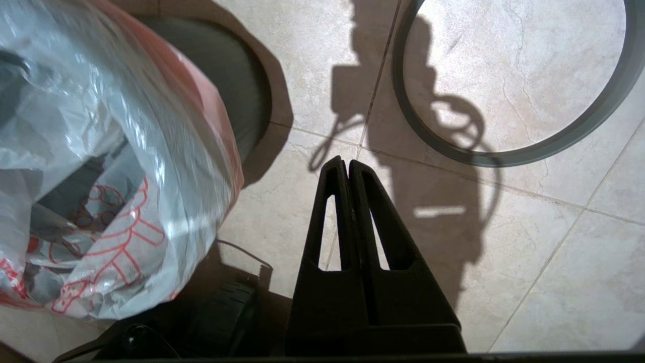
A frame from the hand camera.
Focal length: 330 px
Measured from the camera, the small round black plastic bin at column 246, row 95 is 381 millimetres away.
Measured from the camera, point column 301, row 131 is 455 millimetres away.
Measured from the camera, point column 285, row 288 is 586 millimetres away.
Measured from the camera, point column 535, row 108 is 381 millimetres away.
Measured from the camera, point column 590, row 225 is 422 millimetres away.
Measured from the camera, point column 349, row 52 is 399 millimetres away.
